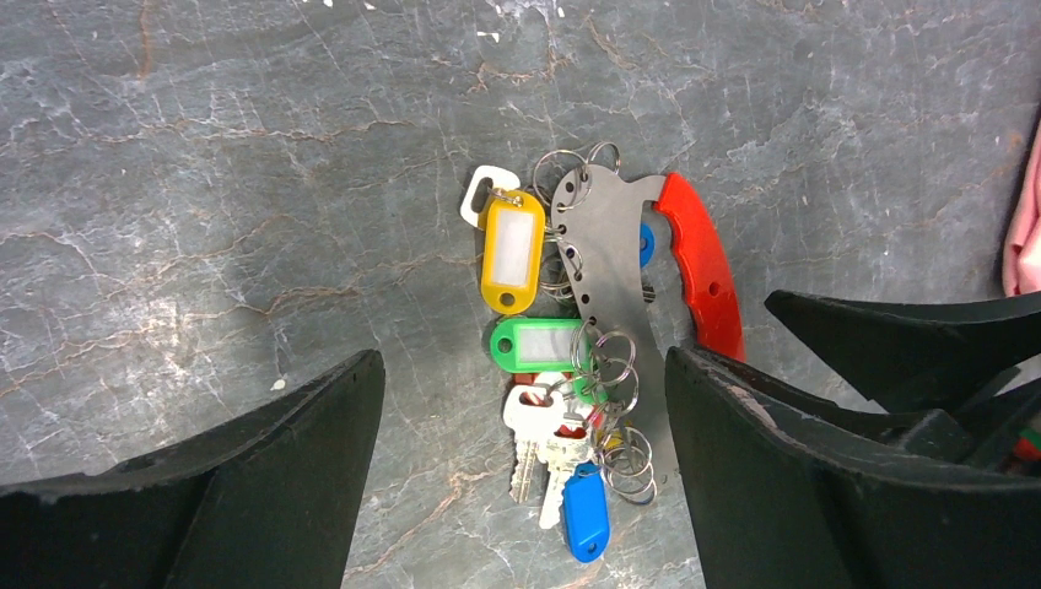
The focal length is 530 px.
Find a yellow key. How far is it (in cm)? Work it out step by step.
Position in the image: (514, 221)
Endpoints: (507, 313), (517, 190)
Apparent size = √((517 − 507)² + (313 − 190)²) = 123 px
Physical size ≈ 4.9 cm
Depth = focal length × physical size ÷ apparent size = 530 × 4.9 ÷ 123 = 21.1 cm
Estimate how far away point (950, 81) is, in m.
0.327
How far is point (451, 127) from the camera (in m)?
0.200
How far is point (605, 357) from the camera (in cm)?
22.5
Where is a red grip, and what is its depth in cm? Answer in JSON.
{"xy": [710, 293], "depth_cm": 25.7}
